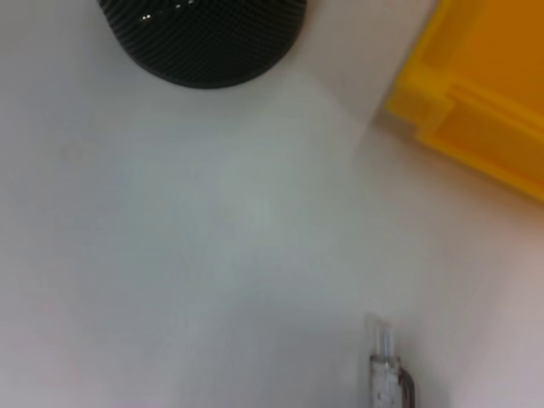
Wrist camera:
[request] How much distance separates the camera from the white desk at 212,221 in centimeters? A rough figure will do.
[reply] The range from the camera to the white desk at 212,221 is 19 cm.
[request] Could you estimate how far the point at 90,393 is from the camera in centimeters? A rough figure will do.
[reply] In this image, the depth of the point at 90,393 is roughly 18 cm.
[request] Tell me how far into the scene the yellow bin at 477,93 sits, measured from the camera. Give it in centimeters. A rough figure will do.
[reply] In this image, the depth of the yellow bin at 477,93 is roughly 14 cm.
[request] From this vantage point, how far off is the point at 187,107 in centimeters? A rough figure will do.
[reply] The distance between the lens and the point at 187,107 is 20 cm.
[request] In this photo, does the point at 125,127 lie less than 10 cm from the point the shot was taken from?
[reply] nope
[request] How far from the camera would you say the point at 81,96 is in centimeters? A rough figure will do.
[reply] The z-distance from the camera to the point at 81,96 is 20 cm.
